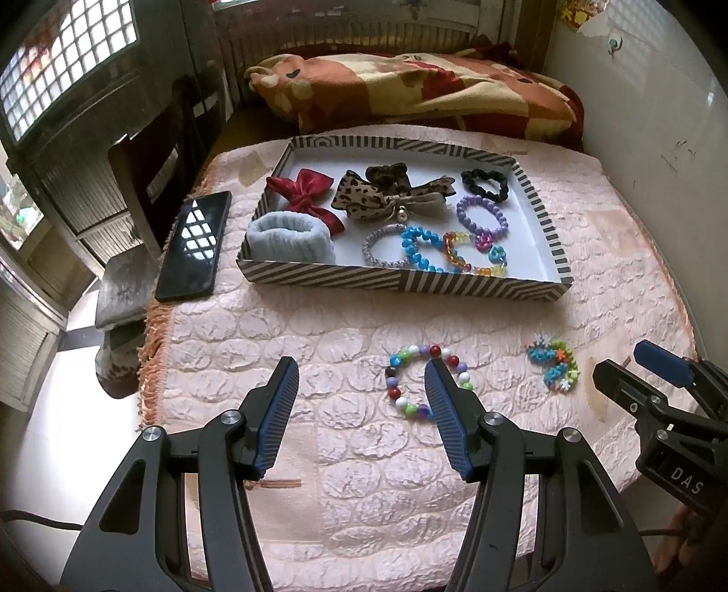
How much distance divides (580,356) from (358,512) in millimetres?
254

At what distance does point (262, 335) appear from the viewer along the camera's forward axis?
23.2cm

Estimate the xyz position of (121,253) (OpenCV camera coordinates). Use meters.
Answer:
(-0.732, -0.134, 0.620)

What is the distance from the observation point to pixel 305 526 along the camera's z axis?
154mm

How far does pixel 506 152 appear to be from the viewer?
0.384 metres

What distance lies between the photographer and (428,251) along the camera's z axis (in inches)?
10.92

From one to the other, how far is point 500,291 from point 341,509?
0.229 m

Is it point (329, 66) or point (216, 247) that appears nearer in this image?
point (216, 247)

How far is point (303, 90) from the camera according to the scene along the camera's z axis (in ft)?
1.032

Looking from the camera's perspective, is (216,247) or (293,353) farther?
(216,247)

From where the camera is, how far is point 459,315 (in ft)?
0.798

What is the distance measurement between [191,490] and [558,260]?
1.350 feet

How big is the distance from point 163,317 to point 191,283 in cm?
4.8

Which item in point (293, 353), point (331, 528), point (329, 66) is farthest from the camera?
point (329, 66)

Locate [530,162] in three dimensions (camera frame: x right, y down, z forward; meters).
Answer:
(0.296, -0.236, 0.383)

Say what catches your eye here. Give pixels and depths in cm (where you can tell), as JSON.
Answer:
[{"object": "pale blue fuzzy band", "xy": [289, 237]}, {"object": "leopard-print bow", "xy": [385, 200], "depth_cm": 28.5}, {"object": "black scrunchie", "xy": [485, 184], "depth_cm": 34.1}, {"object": "red bow", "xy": [304, 195], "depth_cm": 28.7}, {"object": "multicoloured bead bracelet", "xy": [435, 351]}, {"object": "striped box", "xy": [405, 285], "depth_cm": 24.2}]

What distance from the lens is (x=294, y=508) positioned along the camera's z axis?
0.161m

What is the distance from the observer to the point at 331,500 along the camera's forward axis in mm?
166
